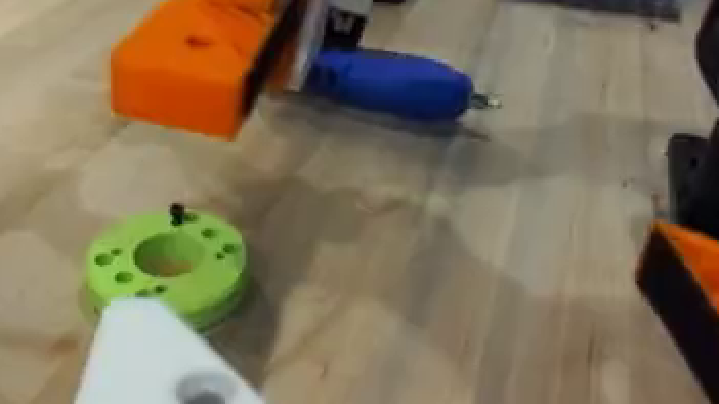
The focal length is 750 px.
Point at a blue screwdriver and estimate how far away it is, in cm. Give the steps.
Location: (410, 87)
Edges: (397, 115), (410, 57)
Size in pixels = √((410 - 397)² + (115 - 57)²) = 59 px
True size ≈ 4.4 cm
Distance from the camera = focal length × true size / size in pixels = 750 × 4.4 / 59 = 55.9 cm
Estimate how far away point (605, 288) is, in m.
0.43
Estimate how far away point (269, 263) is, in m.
0.43
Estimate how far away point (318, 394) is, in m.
0.36
